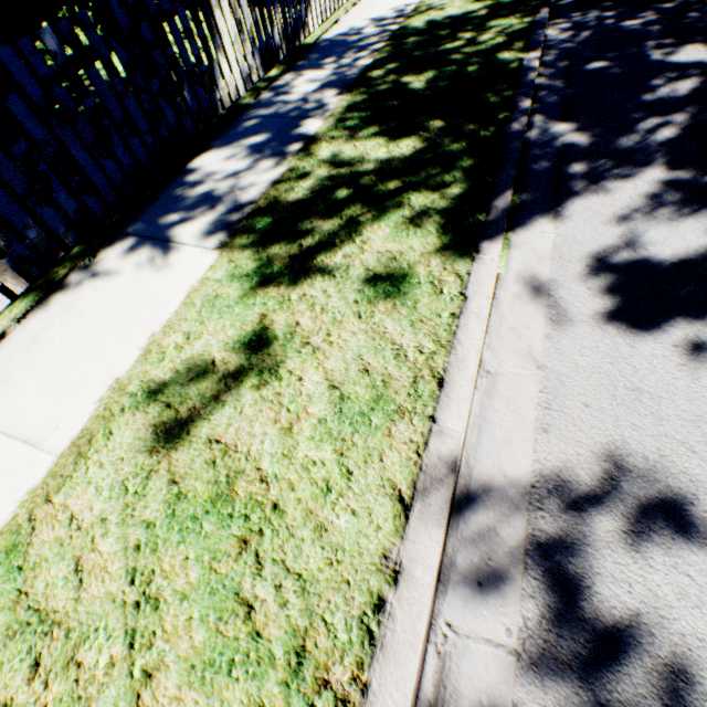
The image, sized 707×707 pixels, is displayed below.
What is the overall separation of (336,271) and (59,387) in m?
1.97

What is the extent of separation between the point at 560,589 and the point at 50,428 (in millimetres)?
2821

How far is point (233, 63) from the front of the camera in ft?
14.6

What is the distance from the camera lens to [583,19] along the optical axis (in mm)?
5102

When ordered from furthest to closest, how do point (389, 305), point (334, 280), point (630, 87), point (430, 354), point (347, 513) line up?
point (630, 87), point (334, 280), point (389, 305), point (430, 354), point (347, 513)

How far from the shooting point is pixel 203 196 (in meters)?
3.36

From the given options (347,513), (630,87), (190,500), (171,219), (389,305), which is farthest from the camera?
(630,87)

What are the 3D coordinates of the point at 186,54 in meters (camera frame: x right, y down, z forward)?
(-1.80, -3.21, 3.80)

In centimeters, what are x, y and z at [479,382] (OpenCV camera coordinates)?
(75, 17, 210)

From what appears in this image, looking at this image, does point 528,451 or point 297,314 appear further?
point 297,314

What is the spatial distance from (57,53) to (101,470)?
10.6 feet

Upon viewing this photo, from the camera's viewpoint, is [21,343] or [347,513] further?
[21,343]

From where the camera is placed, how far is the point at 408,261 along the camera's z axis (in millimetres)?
2561

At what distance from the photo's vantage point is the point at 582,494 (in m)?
1.71

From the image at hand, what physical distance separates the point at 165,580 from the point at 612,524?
6.73ft

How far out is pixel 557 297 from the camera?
238 centimetres

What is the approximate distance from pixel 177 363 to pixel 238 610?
1430 millimetres

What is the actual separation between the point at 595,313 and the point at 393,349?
52.8 inches

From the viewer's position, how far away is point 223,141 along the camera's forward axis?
3.94m

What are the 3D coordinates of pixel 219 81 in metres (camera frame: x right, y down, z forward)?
(-1.63, -3.31, 4.29)

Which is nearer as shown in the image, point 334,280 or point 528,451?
point 528,451

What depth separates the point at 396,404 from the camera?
1.95 metres

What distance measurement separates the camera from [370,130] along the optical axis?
12.1ft
